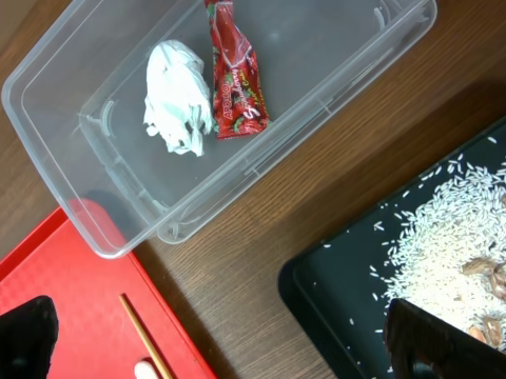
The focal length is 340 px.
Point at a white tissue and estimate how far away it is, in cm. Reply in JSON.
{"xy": [177, 96], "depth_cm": 31.9}
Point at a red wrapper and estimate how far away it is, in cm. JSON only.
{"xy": [240, 112], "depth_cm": 31.1}
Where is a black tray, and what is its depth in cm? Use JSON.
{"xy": [327, 283], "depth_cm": 30.5}
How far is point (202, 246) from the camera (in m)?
0.343
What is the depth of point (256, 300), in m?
0.327
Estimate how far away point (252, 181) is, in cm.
32.7
